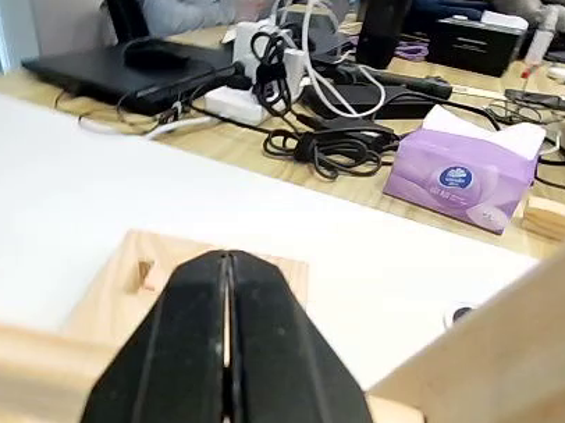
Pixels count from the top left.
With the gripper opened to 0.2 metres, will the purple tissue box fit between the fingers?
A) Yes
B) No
A
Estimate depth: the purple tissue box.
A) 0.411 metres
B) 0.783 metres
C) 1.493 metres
A
